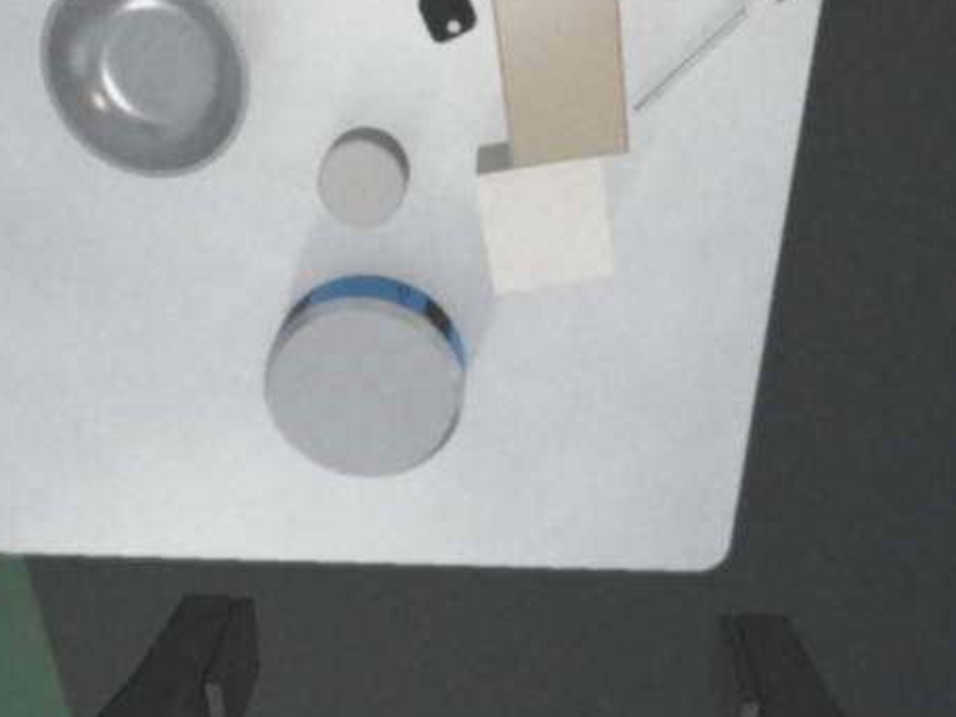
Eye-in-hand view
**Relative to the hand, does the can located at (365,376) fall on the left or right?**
Confirmed: left.

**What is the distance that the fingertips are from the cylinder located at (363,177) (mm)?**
276 millimetres in a straight line.

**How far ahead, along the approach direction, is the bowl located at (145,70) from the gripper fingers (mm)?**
The bowl located at (145,70) is 290 millimetres ahead.

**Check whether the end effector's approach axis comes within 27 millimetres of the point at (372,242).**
no

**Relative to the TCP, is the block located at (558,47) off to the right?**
yes

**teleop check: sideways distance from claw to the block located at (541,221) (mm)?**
15 millimetres right, more or less.

